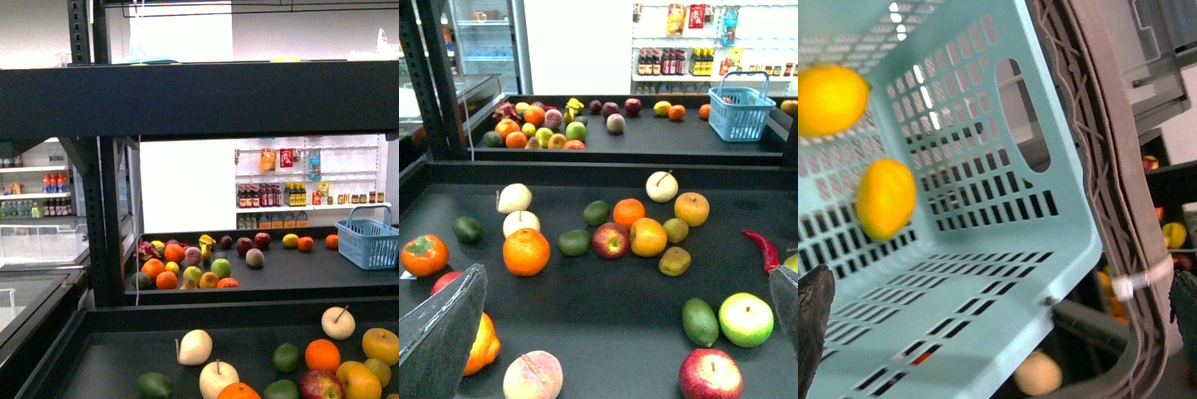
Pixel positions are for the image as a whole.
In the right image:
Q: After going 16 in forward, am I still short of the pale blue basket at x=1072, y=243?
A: No
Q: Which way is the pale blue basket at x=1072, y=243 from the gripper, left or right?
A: Right
